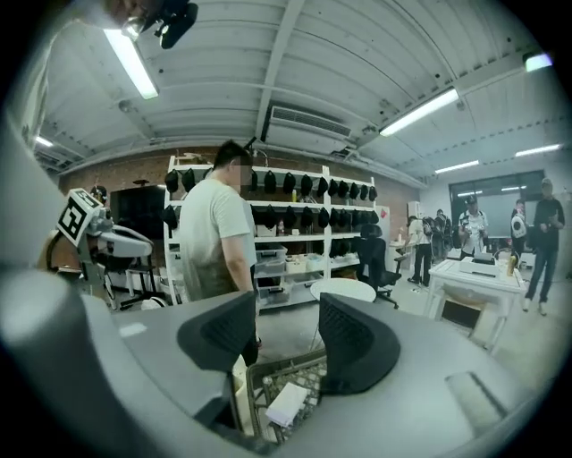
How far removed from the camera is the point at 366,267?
5.180ft

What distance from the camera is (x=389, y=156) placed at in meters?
2.614

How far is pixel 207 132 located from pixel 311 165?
204.2 cm

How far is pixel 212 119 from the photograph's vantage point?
165.3 centimetres

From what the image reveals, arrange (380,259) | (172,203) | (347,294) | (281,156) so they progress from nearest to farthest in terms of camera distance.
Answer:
1. (347,294)
2. (172,203)
3. (380,259)
4. (281,156)

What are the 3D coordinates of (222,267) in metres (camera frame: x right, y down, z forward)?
(-0.285, 0.174, 0.543)

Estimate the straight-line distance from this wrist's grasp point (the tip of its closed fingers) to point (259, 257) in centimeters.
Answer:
139.5

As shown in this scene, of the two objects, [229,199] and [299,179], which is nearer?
[229,199]

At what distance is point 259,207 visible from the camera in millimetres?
1591

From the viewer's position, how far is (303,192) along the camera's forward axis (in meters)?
1.664

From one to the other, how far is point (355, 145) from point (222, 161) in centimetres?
258.1

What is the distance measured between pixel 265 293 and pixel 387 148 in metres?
3.589

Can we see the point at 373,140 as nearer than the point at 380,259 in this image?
No

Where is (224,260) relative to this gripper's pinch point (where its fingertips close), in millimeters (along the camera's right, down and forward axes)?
(-266, 91, 433)

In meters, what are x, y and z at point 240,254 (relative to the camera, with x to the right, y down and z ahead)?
(-0.191, 0.110, 0.520)

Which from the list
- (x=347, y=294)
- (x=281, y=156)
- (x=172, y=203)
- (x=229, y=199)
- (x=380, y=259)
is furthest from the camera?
(x=281, y=156)

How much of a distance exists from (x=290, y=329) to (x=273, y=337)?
21.5 cm

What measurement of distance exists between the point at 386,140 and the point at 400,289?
2825 mm

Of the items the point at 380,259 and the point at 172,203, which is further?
the point at 380,259

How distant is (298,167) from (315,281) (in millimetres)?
1913

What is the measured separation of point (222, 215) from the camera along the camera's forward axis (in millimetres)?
483

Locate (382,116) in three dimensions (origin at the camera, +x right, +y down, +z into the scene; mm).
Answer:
(1475, -1725, 1483)

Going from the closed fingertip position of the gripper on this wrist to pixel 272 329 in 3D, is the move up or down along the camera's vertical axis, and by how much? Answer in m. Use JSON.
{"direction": "down", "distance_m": 1.084}

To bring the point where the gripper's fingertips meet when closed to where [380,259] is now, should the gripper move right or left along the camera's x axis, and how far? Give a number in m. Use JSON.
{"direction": "right", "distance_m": 1.116}

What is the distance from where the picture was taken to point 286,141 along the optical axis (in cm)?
199.4

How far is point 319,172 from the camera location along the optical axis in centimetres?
245.1

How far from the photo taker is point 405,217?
3209mm
